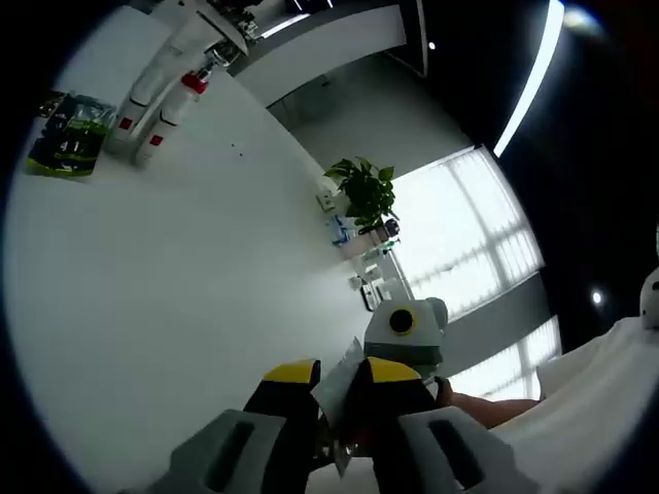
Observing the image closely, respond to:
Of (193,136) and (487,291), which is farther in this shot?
(487,291)

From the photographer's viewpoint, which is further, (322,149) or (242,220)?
(322,149)

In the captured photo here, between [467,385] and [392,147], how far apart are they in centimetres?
300.2

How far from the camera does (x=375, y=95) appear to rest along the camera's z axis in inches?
94.06

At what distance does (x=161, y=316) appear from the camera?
0.516ft

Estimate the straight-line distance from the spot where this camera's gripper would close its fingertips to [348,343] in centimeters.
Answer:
46.8

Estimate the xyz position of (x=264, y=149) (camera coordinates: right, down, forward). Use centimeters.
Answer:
(-24.3, -35.9, 60.6)

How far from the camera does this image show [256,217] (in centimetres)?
41.8

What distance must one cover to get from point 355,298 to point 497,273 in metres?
2.09

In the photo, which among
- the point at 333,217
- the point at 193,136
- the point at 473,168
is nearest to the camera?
the point at 193,136

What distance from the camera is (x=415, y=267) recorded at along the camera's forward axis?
7.354ft

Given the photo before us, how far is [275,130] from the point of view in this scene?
2.728 ft

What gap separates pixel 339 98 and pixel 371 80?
1.965ft

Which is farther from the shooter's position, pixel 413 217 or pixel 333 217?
pixel 413 217

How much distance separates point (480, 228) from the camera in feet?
6.78

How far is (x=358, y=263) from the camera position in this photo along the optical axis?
109.0 centimetres

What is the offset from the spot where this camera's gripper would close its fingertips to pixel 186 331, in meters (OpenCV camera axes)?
(-0.159, 0.024, 0.056)

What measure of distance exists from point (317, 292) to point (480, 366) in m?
2.48

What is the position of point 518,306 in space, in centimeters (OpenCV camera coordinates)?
(209.0, 52.7, 186.6)

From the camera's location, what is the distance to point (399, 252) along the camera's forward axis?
7.549ft

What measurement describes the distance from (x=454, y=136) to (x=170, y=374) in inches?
120.77

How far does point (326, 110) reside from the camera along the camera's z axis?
254.7cm

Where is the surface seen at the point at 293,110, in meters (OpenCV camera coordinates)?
(-0.690, -2.278, 2.672)

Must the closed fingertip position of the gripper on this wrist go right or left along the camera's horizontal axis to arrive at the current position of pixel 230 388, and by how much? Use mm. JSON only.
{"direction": "left", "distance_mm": 121}

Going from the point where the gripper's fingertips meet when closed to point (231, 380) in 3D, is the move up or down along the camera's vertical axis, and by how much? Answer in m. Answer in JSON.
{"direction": "down", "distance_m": 0.087}

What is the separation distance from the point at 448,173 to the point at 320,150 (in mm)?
1616

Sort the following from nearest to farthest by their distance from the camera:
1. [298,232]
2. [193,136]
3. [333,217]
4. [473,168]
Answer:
[193,136] < [298,232] < [333,217] < [473,168]
